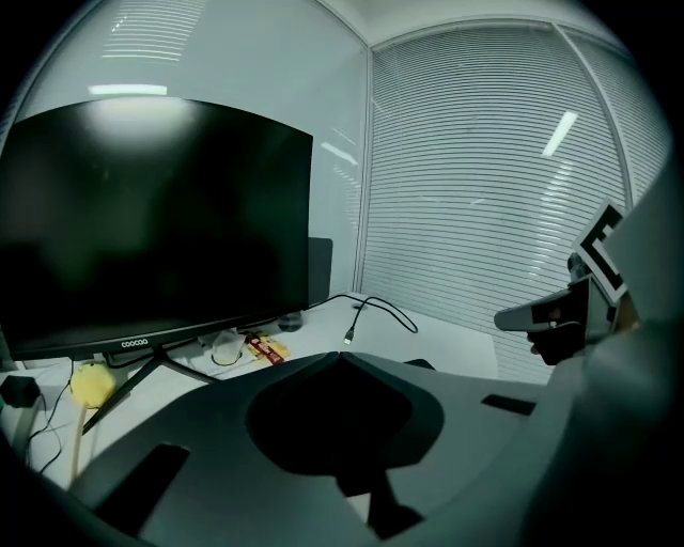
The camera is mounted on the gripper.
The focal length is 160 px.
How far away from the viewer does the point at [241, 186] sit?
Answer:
7.5 inches
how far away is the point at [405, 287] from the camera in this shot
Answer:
25.0 inches
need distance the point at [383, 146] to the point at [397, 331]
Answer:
29.9 inches
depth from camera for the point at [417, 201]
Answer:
22.0 inches
